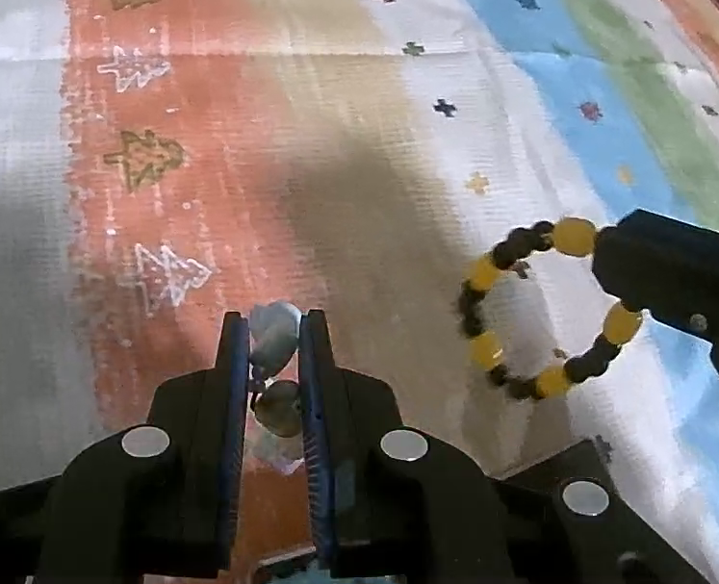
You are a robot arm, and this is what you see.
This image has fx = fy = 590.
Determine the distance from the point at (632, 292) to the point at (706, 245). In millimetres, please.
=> 25mm
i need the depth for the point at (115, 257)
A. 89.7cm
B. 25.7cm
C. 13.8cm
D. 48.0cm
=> B
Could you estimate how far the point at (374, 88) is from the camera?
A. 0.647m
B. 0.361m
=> B
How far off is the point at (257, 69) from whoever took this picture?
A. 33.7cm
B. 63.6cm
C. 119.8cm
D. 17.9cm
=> A
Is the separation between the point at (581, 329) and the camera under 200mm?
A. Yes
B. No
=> B
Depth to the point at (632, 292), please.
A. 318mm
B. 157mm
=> B
